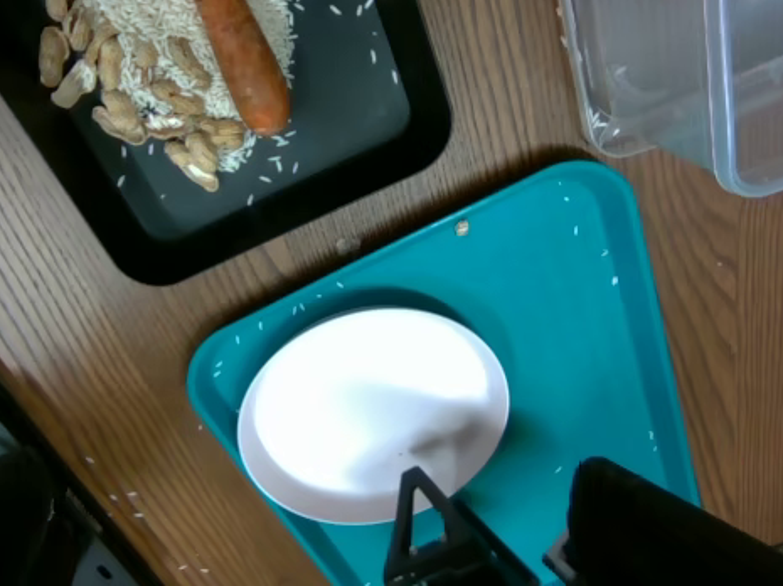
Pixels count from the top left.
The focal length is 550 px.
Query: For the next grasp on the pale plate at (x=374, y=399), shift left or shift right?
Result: Hmm, right.
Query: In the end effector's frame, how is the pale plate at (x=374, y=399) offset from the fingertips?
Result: In the end effector's frame, the offset from the fingertips to the pale plate at (x=374, y=399) is 0.044 m to the right, 0.167 m down and 0.237 m forward.
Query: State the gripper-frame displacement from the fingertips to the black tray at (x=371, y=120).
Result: Go 0.033 m to the right, 0.021 m up and 0.238 m forward.
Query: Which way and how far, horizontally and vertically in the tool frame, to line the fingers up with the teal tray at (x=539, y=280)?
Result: To center the teal tray at (x=539, y=280) on the tool axis, the gripper moves 0.149 m to the right and 0.082 m down.
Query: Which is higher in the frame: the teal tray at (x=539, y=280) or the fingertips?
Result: The teal tray at (x=539, y=280) is higher in the frame.
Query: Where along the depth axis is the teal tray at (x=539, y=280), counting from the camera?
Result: The teal tray at (x=539, y=280) sits about 0.357 m away.
